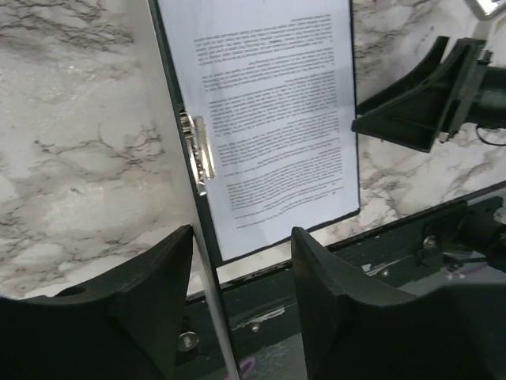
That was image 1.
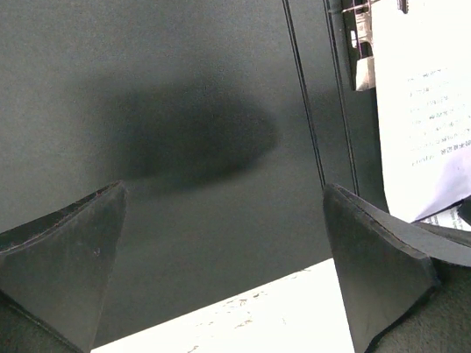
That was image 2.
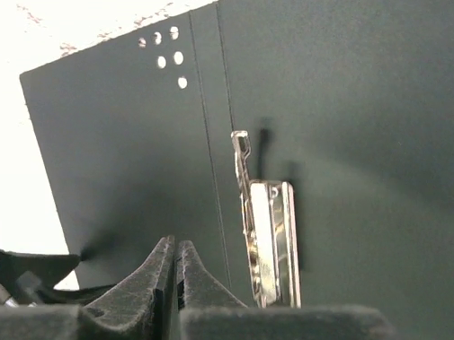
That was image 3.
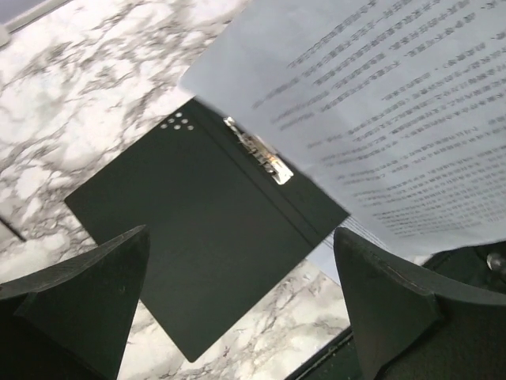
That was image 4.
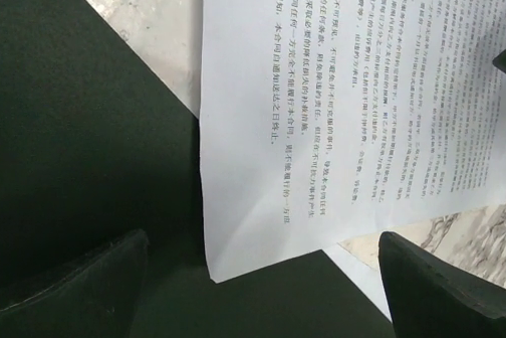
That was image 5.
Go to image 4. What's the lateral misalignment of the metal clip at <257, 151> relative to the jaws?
right 0.4 inches

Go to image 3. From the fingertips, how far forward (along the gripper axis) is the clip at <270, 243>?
1.4 inches

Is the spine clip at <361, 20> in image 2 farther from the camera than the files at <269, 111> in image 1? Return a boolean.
false

